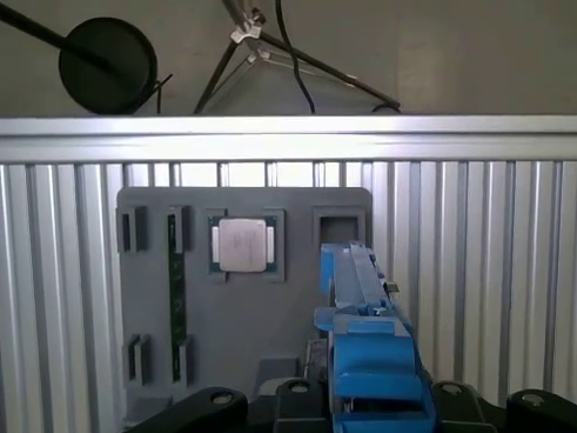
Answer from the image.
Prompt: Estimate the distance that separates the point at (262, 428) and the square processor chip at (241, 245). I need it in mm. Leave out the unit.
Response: 265

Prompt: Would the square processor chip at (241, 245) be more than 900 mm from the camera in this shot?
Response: nope

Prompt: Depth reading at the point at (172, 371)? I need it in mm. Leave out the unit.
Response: 374

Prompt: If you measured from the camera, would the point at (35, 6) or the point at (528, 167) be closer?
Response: point at (528, 167)

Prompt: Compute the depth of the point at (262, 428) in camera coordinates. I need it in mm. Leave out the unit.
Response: 107

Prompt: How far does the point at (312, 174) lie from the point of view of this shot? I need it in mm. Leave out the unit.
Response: 383

